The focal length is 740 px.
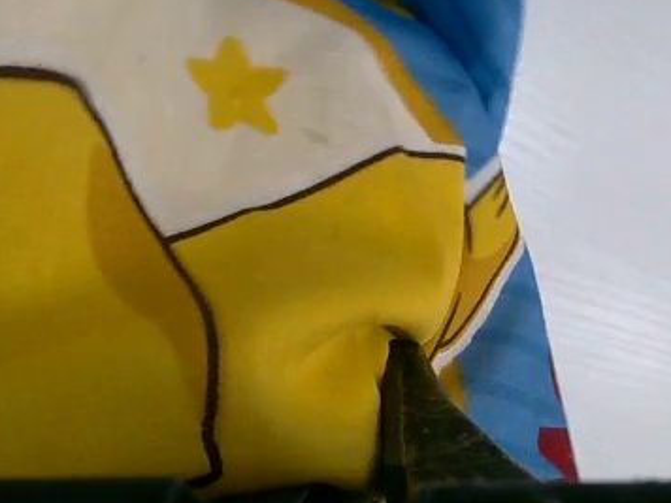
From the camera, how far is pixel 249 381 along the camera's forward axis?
13.6cm

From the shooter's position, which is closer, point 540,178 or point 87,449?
point 87,449

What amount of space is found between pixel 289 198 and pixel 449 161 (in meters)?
0.037

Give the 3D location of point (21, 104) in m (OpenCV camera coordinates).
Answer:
(-0.058, -0.027, 0.145)

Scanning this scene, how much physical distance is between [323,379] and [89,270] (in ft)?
0.173

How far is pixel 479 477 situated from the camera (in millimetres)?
77

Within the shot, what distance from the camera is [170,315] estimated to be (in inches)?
5.66

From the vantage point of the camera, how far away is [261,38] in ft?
0.527

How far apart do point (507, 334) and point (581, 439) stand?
7.3 centimetres

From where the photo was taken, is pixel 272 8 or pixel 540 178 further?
pixel 540 178

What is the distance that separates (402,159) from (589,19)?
0.300 ft

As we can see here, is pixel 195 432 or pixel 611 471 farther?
pixel 611 471

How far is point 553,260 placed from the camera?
0.223m

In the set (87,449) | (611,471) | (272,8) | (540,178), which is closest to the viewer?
(87,449)

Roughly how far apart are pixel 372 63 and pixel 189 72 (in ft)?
0.128

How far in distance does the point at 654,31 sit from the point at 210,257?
160mm

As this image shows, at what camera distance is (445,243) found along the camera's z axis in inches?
6.11

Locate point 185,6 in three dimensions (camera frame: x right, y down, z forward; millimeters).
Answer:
(-30, -50, 156)

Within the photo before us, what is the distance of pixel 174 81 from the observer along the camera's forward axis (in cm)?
15.5

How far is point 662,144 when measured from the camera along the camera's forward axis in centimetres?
23.3

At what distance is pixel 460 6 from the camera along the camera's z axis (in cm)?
16.9

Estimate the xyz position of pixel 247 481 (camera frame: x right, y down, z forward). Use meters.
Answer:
(-0.009, 0.024, 0.078)

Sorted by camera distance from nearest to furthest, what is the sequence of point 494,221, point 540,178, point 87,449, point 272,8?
point 87,449 → point 272,8 → point 494,221 → point 540,178
